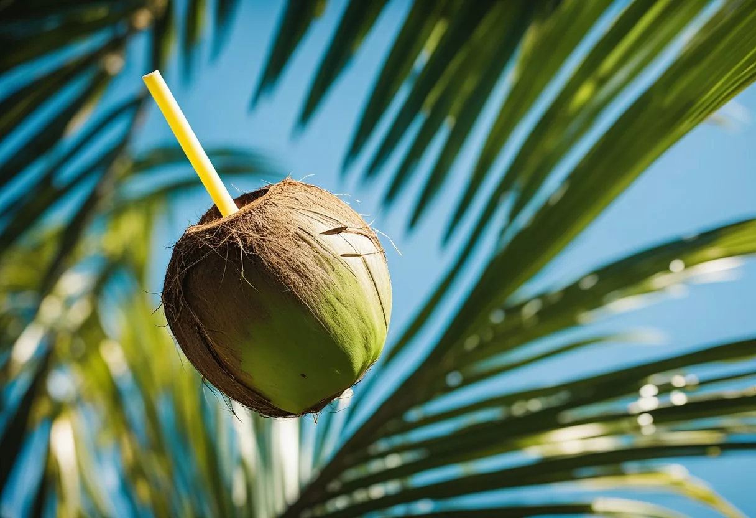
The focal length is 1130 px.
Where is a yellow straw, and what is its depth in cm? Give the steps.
Location: (189, 143)
Endpoints: (148, 73), (230, 213)
Apparent size = √((230 − 148)² + (213 − 73)²) = 162 px
Physical size ≈ 9.5 cm
Depth = focal length × physical size ÷ apparent size = 1130 × 9.5 ÷ 162 = 66.3 cm
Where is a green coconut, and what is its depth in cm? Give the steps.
Location: (280, 297)
Endpoints: (280, 182), (280, 416)
Apparent size = 416 − 182 = 234 px
Physical size ≈ 14.1 cm
Depth = focal length × physical size ÷ apparent size = 1130 × 14.1 ÷ 234 = 68.1 cm
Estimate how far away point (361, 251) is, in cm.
69.9
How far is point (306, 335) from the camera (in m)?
0.66
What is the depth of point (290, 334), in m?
0.65
